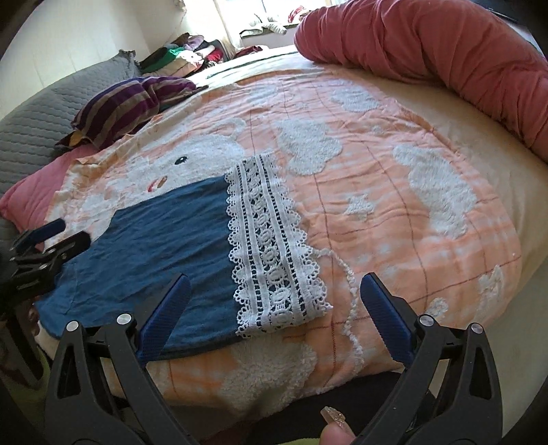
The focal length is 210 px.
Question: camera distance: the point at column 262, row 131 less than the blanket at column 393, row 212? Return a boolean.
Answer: False

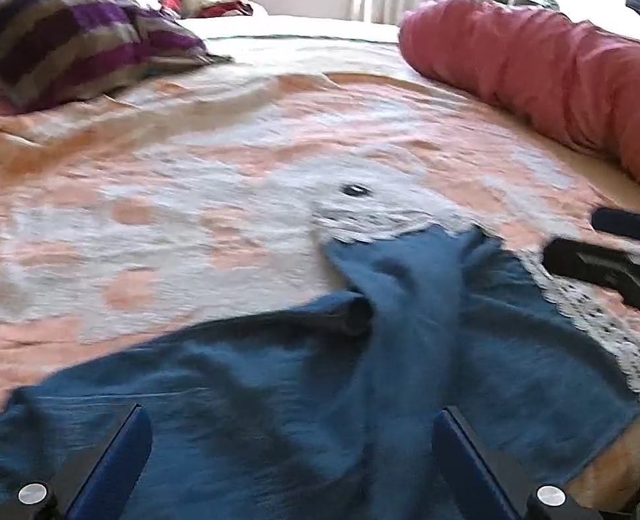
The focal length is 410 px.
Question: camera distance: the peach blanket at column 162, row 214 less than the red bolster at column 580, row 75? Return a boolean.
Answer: True

